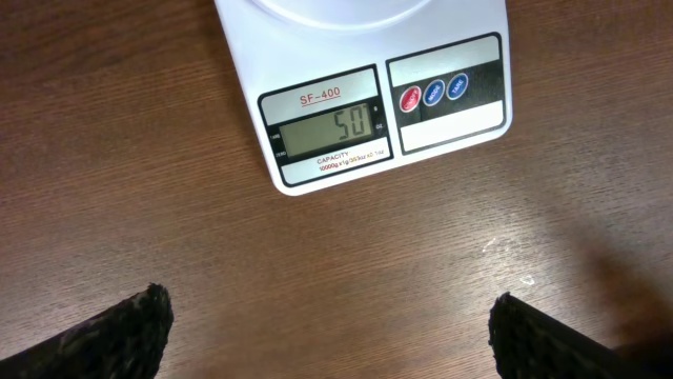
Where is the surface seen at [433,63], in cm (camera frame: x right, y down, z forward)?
(5.4, -7.1, 19.2)

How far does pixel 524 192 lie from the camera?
238 millimetres

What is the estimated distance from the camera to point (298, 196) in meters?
0.22

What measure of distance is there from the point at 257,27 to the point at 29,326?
240 mm

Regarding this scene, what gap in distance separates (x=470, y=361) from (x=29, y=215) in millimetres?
320

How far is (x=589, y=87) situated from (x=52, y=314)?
1.267ft

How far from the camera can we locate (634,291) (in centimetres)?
26.6

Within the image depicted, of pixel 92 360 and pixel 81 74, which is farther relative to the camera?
pixel 81 74

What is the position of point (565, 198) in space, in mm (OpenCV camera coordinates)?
(163, 6, 242)

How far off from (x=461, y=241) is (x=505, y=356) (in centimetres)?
15.7

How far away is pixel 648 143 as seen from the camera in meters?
0.24

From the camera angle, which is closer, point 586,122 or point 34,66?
point 34,66

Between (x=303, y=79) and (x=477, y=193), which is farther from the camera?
(x=477, y=193)

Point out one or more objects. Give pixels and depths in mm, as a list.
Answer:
- scale (447, 119): 204 mm

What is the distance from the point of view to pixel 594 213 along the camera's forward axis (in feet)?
0.81

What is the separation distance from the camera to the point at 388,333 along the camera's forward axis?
251mm

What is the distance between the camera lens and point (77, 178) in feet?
0.67

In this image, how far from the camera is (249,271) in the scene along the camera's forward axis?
0.753ft
